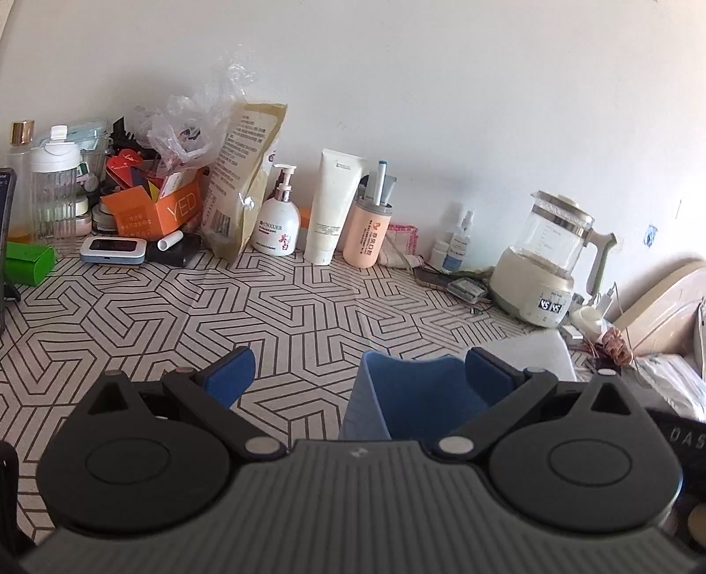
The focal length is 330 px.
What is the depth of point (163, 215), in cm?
39.3
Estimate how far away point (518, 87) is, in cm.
55.4
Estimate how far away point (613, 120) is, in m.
0.60
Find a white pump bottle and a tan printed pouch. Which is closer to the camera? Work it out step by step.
White pump bottle: pixel (279, 221), depth ≈ 48.8 cm
Tan printed pouch: pixel (241, 186), depth ≈ 38.9 cm
Depths: 38.9 < 48.8
Closer to the camera: tan printed pouch
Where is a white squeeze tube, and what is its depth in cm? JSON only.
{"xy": [331, 208], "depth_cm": 49.7}
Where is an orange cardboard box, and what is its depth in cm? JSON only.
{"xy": [150, 212], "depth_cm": 37.4}
